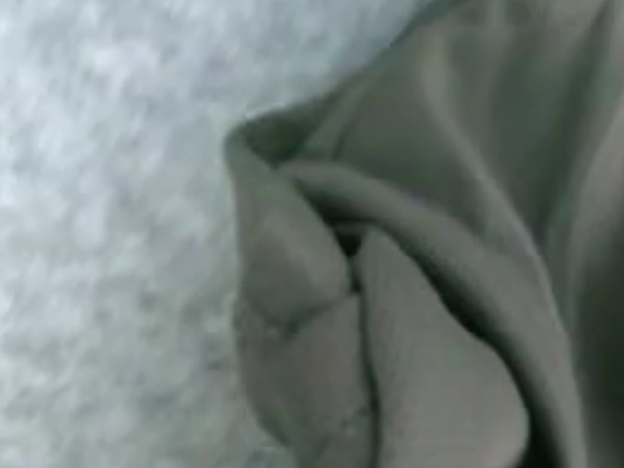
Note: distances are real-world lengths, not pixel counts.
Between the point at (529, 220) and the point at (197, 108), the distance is 63 mm.
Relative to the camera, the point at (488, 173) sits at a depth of 156 mm.
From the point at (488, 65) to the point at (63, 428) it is 89 mm.
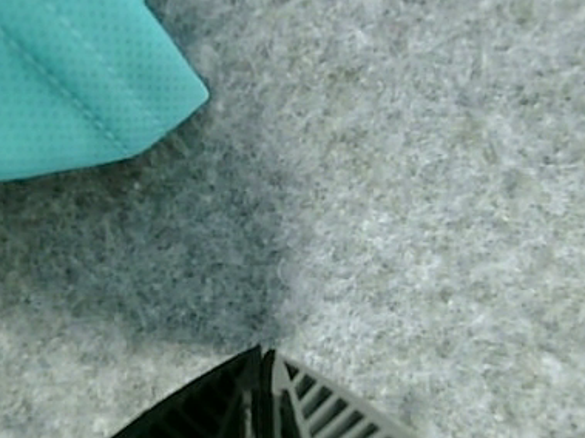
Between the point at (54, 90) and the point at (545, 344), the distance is 97 mm.
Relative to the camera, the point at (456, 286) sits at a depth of 130 mm.
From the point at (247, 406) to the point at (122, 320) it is 30 mm.
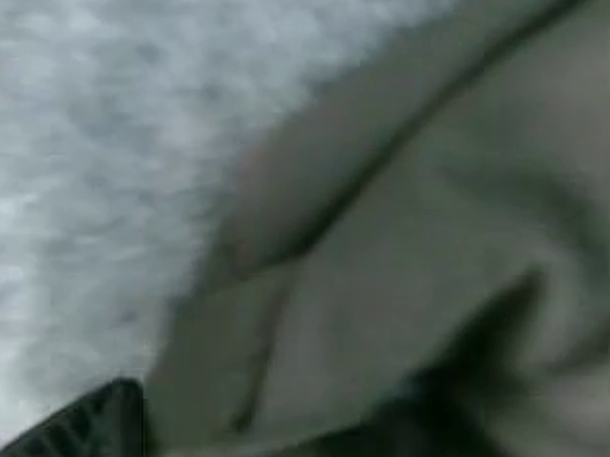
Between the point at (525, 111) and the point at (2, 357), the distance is 79 mm.
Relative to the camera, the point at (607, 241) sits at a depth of 123 mm.
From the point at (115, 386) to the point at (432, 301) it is 44 mm.
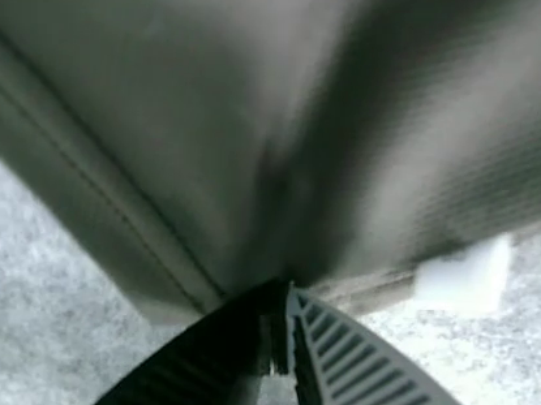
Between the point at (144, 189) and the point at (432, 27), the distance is 71 mm.
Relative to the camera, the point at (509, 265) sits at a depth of 140 mm.
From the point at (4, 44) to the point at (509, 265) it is 120 mm.
